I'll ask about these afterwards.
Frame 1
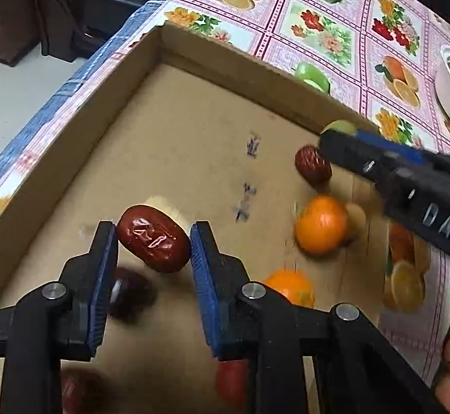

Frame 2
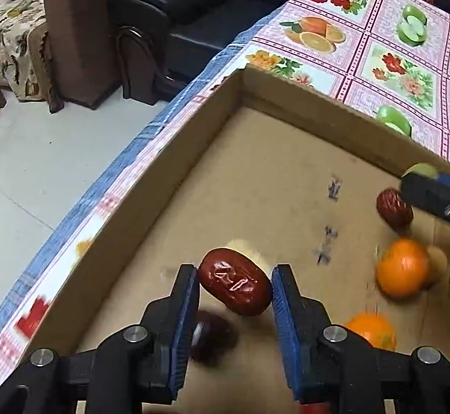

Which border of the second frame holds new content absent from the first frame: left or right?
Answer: left
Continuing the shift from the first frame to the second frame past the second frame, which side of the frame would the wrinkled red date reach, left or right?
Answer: right
